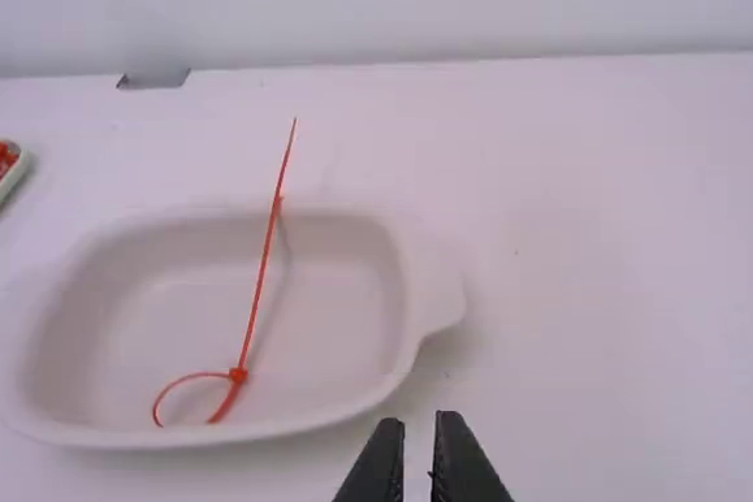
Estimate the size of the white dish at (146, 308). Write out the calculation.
Physical size ≈ 21.2 cm
Edge pixels: (18, 355), (462, 290)
Size in pixels = √((462 − 18)² + (355 − 290)²) = 449 px
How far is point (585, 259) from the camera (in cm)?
32.0
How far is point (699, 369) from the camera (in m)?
0.265
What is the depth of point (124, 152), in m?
0.409
